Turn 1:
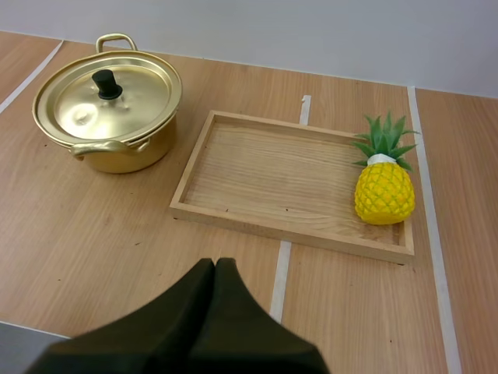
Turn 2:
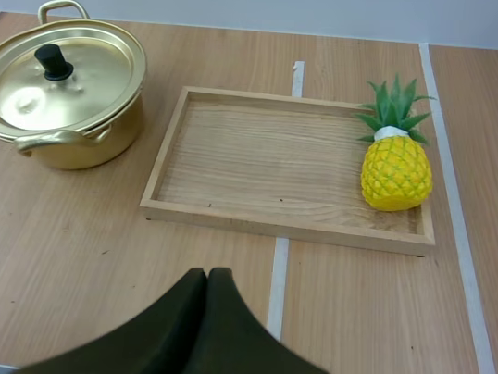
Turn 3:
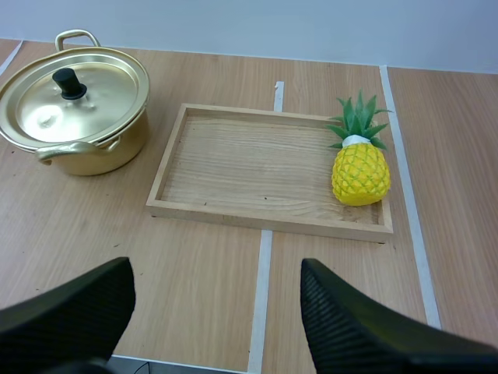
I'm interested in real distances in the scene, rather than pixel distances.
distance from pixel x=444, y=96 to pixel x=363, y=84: 12.0 centimeters
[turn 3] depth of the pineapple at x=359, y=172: 29.9 centimeters
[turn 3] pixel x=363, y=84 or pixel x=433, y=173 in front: Pixel x=433, y=173
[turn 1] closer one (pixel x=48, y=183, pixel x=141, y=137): Pixel x=141, y=137
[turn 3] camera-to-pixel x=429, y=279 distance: 30.5 centimeters
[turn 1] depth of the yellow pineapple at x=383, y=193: 29.8 centimeters
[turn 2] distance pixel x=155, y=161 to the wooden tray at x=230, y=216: 9.5 centimeters
